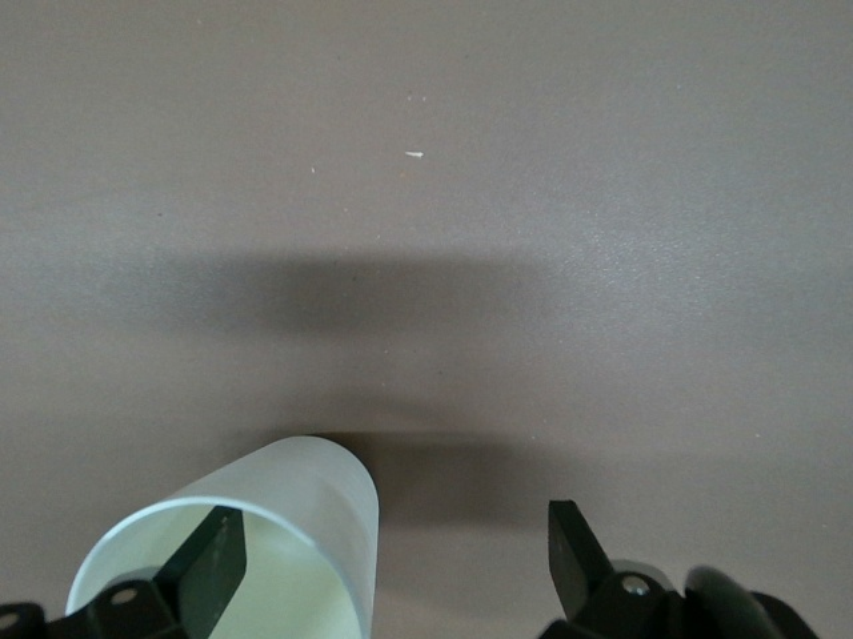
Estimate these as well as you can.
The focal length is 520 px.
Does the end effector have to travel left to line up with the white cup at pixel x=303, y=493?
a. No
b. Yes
b
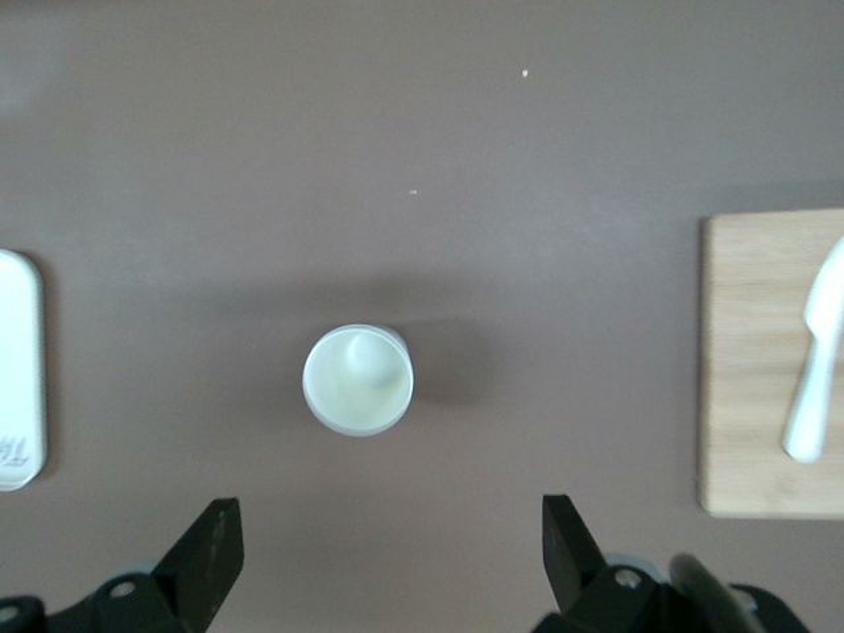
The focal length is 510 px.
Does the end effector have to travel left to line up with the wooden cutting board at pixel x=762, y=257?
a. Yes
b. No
b
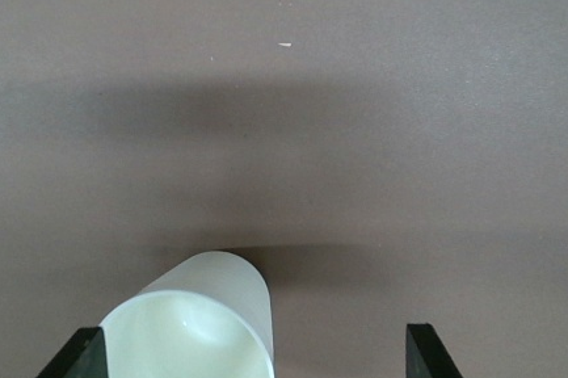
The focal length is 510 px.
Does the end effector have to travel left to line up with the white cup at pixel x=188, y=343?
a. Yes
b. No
a
